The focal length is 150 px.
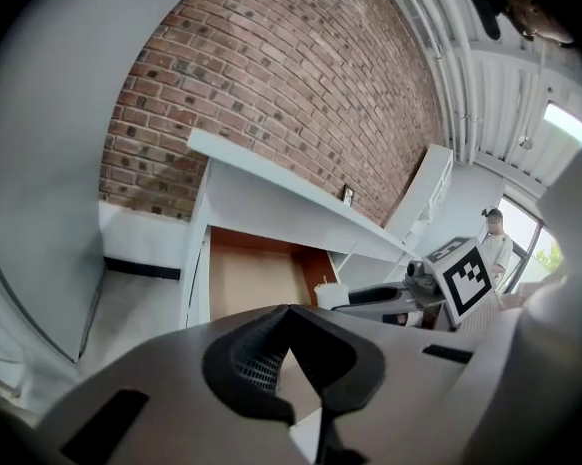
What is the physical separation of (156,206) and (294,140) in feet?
2.295

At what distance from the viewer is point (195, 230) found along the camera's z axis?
0.155 meters

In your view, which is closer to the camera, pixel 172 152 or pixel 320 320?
pixel 320 320

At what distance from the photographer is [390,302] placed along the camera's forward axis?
148mm

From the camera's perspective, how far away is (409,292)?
0.514 feet

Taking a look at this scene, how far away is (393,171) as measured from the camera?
45.68 inches

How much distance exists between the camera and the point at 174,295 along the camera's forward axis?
0.647 metres

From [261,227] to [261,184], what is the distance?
0.059 meters

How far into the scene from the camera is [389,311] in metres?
0.136

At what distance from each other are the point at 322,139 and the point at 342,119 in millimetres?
178

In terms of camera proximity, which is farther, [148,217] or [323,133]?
[323,133]

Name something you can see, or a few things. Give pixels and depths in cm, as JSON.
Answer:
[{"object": "open desk drawer", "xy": [252, 282], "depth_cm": 31.0}, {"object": "small white pouch", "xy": [330, 295], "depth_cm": 17.8}]

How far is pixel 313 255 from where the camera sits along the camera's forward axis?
406 millimetres

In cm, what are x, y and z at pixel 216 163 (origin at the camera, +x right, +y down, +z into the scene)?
(-7.0, -6.6, 12.7)

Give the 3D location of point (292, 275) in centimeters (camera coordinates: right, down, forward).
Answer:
(0.4, 11.5, 39.5)

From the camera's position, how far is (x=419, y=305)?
12.5cm

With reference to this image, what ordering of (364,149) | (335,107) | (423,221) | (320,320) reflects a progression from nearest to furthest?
(320,320) → (335,107) → (364,149) → (423,221)

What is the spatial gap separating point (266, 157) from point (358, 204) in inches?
32.73
